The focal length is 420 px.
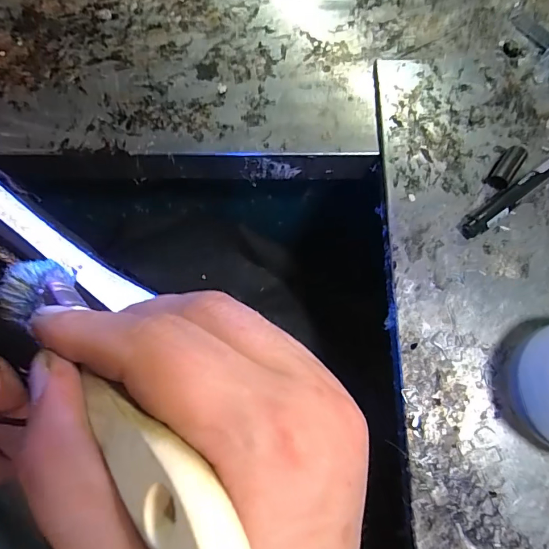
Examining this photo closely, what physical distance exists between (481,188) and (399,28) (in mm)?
186

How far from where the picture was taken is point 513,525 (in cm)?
27.4

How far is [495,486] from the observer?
0.282 meters

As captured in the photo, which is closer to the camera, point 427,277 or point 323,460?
point 323,460

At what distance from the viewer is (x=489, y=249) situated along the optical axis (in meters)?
0.331

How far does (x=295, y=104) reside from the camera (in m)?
0.388

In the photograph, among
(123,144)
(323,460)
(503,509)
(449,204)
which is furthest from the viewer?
(123,144)

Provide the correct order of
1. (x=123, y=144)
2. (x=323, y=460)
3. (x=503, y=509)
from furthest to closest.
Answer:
(x=123, y=144) > (x=503, y=509) > (x=323, y=460)

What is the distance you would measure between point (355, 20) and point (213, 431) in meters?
0.439

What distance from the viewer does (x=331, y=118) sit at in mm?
382

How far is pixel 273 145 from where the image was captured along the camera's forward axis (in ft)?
1.237

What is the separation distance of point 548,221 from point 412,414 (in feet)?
0.638

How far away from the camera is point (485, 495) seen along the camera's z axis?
280 millimetres

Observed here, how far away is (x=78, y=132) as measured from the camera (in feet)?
1.265

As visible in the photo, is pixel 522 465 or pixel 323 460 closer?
pixel 323 460

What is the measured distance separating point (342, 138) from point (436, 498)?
0.972ft

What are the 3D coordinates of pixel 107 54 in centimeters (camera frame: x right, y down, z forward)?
(-15.6, -20.6, 40.9)

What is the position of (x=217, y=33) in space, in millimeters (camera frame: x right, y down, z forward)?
(-54, -232, 416)

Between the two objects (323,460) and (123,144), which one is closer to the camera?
(323,460)

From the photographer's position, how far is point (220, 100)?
1.264 feet

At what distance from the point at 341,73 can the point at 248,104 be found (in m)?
0.093

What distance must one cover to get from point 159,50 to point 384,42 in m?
0.214

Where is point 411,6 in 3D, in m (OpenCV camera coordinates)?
(0.138, -0.268, 0.425)
